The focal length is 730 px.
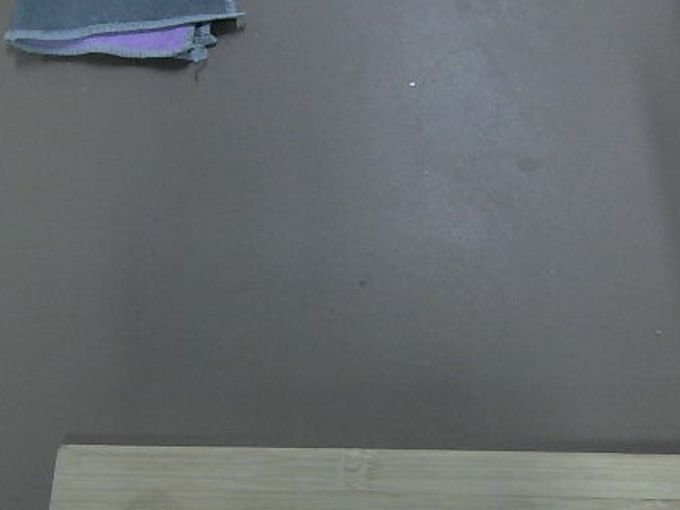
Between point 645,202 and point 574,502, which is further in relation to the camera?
point 645,202

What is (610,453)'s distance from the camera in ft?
1.08

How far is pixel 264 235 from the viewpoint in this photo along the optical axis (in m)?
0.40

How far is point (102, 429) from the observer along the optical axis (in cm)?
36.7

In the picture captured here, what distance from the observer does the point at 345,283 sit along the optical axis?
1.265ft

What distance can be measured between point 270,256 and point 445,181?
0.10 metres

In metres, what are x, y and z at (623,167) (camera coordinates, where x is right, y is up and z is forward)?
(0.154, 0.048, 0.398)

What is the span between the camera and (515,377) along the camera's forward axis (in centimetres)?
36.2

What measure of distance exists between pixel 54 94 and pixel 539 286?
297 mm

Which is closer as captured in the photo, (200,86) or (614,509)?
(614,509)

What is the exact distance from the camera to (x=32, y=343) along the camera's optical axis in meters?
0.39

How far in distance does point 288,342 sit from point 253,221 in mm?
71

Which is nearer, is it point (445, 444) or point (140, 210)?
point (445, 444)

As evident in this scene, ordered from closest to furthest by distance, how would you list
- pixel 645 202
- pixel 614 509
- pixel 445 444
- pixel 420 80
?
1. pixel 614 509
2. pixel 445 444
3. pixel 645 202
4. pixel 420 80

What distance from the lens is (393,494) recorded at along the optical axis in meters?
0.33

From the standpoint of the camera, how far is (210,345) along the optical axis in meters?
0.38

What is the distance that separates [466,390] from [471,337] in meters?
0.03

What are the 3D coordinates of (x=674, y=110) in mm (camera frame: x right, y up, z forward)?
(186, 81, 408)

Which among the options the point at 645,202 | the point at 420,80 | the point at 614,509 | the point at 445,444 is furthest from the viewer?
the point at 420,80

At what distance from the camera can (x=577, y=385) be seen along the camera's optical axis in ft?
1.17

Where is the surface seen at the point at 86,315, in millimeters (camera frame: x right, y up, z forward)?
(-133, -32, 389)

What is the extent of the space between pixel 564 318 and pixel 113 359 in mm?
232

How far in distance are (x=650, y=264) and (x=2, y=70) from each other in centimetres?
38.4
